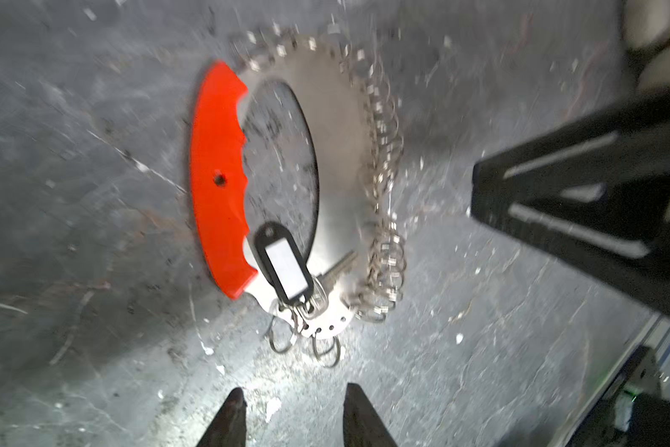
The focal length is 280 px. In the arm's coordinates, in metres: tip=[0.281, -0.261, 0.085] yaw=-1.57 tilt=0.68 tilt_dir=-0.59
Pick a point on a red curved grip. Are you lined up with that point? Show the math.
Red curved grip: pixel (218, 140)
Where the gripper would land, going straight down: (243, 348)
Error right in the image ≈ -0.016 m
Error up in the image ≈ 0.108 m
Image right, in the arm's axes = (cos(yaw), sin(yaw)) = (cos(-1.57), sin(-1.57)) = (0.001, -1.000)
Image up, in the arm's axes = (-sin(yaw), cos(yaw)) = (1.000, 0.001)
Move = error right * image right + error up * image up = -0.016 * (0.001, -1.000) + 0.108 * (1.000, 0.001) = (0.108, 0.016) m
Goal = tip + move = (0.281, -0.261) + (0.108, 0.016) = (0.389, -0.245) m
Distance to move = sqrt(0.108^2 + 0.016^2) = 0.109 m
Lined up (within 0.02 m)? 0.109 >= 0.02, so no
